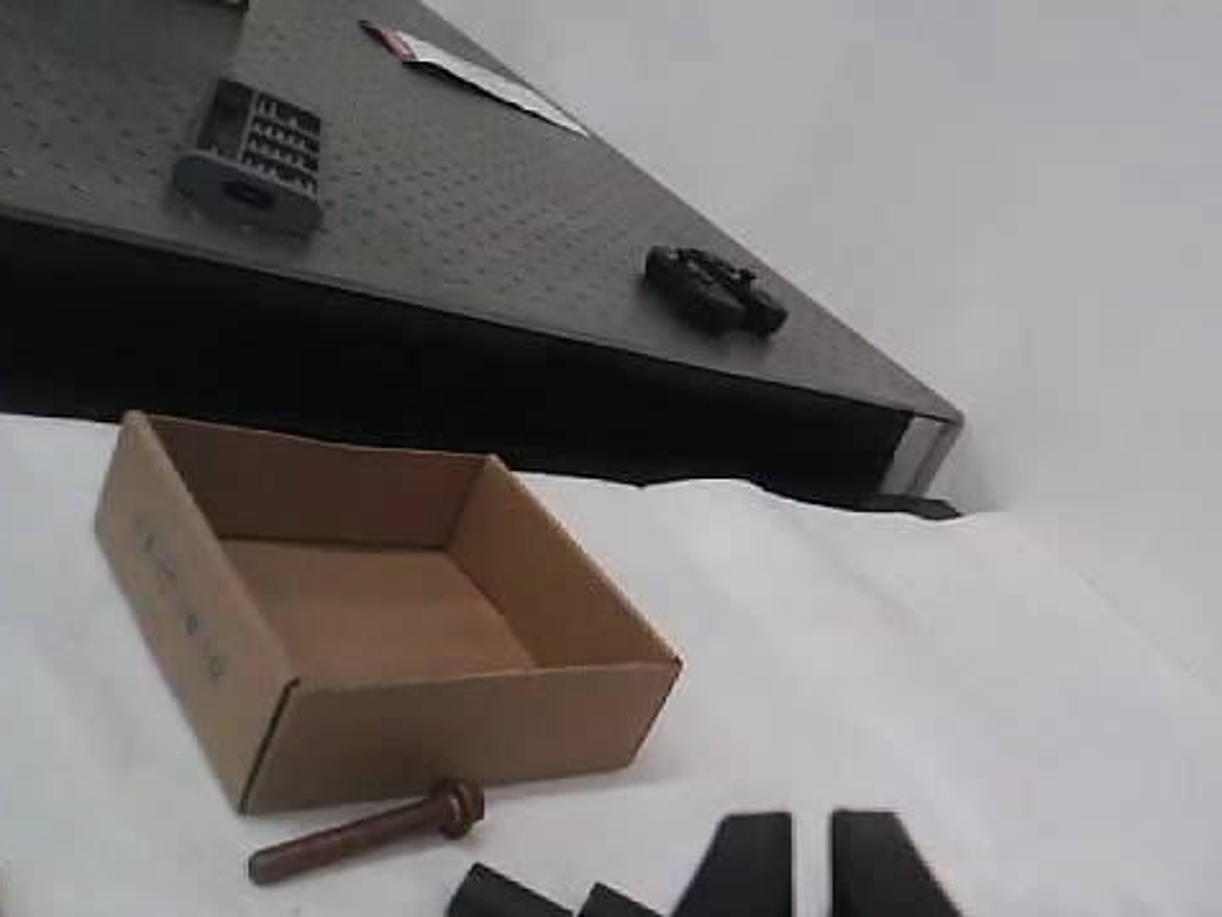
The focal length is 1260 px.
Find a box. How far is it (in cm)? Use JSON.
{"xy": [257, 744], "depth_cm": 36.1}
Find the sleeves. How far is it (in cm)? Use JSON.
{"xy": [505, 908], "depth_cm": 36.6}
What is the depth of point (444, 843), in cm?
39.9
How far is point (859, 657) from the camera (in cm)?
65.9
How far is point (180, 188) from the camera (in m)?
0.614
